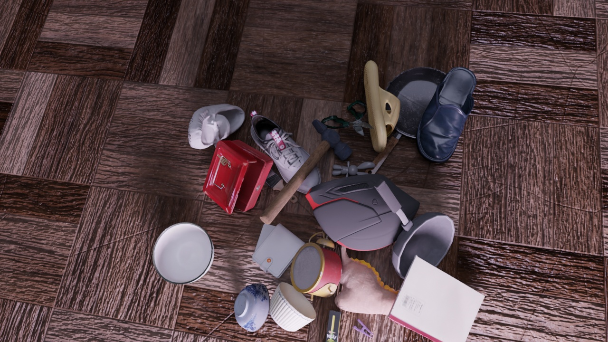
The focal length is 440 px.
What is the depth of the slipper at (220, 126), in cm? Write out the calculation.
Opposite edges: (189, 143), (243, 110)
Real size across the view ≈ 16.5 cm
Apparent size = √((243 − 189)² + (143 − 110)²) = 63 px
Distance from the camera = focal length × real size / apparent size = 440 × 16.5 / 63 = 115.2 cm
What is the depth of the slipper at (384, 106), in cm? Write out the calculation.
Opposite edges: (369, 60), (382, 151)
Real size across the view ≈ 23.8 cm
Apparent size = √((382 − 369)² + (151 − 60)²) = 92 px
Distance from the camera = focal length × real size / apparent size = 440 × 23.8 / 92 = 113.8 cm
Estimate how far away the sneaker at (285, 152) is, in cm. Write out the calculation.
Opposite edges: (252, 111), (310, 189)
Real size across the view ≈ 25.2 cm
Apparent size = √((310 − 252)² + (189 − 111)²) = 97 px
Distance from the camera = focal length × real size / apparent size = 440 × 25.2 / 97 = 114.3 cm
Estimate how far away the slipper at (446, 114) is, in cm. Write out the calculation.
Opposite edges: (467, 68), (428, 160)
Real size across the view ≈ 25.0 cm
Apparent size = √((467 − 428)² + (160 − 68)²) = 100 px
Distance from the camera = focal length × real size / apparent size = 440 × 25.0 / 100 = 110.0 cm
